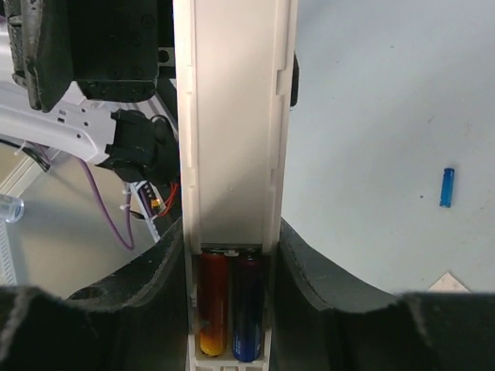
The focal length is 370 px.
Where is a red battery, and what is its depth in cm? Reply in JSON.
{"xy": [213, 283], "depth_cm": 12.1}
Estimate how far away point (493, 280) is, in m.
0.360
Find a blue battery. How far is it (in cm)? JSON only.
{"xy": [449, 172], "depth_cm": 40.2}
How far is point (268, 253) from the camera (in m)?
0.121
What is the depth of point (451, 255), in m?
0.384
